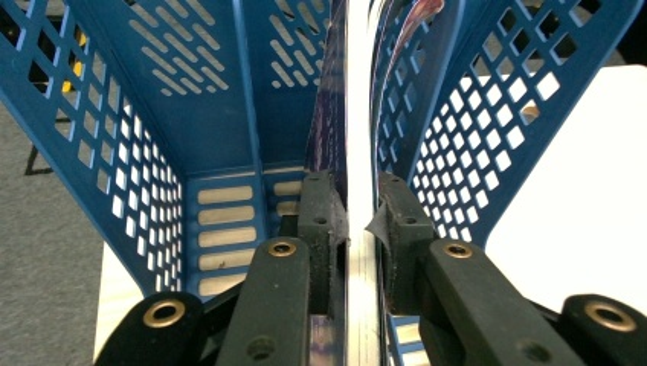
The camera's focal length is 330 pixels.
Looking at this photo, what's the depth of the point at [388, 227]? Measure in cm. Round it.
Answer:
8 cm
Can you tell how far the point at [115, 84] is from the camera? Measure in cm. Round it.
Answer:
21 cm
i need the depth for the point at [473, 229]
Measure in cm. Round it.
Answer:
27 cm
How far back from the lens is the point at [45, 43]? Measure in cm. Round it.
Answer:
114 cm
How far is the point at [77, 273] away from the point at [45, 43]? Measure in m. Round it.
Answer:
0.83 m
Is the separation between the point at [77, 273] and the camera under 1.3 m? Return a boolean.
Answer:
true
